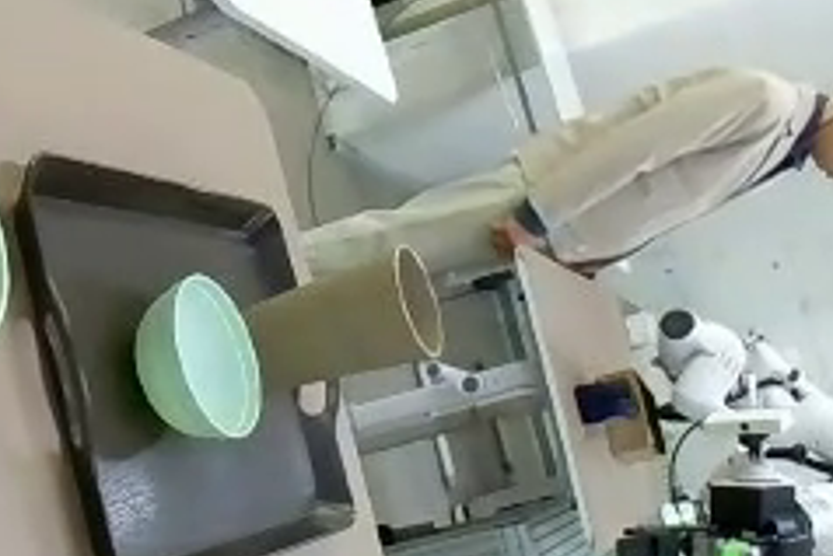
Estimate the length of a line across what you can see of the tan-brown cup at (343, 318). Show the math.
Actual span ≈ 7.1 cm
Edges: (332, 274), (357, 368)
Apparent span = √((357 − 332)² + (368 − 274)²) = 97 px
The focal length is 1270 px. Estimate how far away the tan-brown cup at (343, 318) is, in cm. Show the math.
Distance from the camera = focal length × actual span / apparent span = 1270 × 7.1 / 97 = 93.0 cm
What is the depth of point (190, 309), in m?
0.837
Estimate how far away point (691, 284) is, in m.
4.898
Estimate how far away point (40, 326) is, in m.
0.770
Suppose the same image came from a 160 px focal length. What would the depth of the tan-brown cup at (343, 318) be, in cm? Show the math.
Distance from the camera = focal length × actual span / apparent span = 160 × 7.1 / 97 = 11.7 cm
